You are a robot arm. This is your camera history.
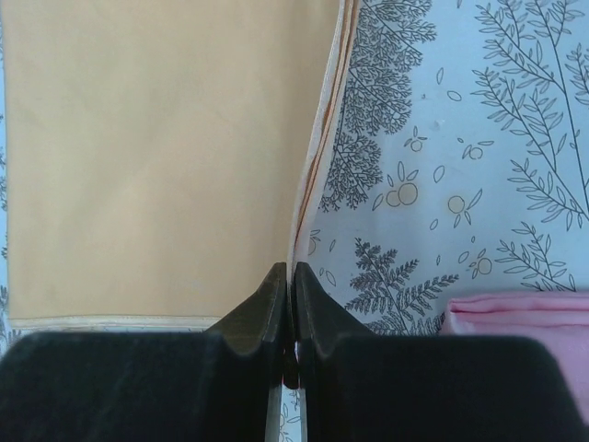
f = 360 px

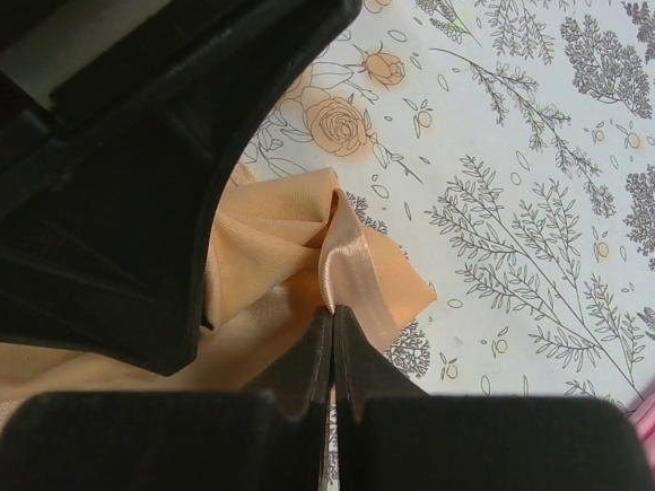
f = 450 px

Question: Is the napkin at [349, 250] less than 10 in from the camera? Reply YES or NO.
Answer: YES

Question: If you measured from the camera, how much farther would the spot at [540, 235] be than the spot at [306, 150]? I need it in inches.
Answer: Around 1.1 in, I think.

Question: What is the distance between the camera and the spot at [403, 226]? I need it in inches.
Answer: 7.7 in, roughly.

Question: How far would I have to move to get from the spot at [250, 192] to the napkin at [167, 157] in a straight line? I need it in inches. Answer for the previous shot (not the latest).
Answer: approx 2.2 in

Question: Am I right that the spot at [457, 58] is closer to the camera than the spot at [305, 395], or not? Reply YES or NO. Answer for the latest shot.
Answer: NO

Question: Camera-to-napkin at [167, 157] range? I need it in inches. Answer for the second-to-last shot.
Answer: It's roughly 8.3 in from the lens.

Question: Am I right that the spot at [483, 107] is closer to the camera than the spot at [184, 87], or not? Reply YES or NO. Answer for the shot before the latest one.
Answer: YES

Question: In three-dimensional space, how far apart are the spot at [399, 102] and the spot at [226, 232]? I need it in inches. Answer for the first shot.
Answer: Roughly 4.6 in.

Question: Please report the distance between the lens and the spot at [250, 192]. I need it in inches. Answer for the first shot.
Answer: Around 8.0 in.

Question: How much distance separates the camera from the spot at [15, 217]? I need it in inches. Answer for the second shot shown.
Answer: I'd estimate 3.2 in.

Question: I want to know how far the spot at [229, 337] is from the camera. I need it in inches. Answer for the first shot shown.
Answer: I'd say 2.9 in.

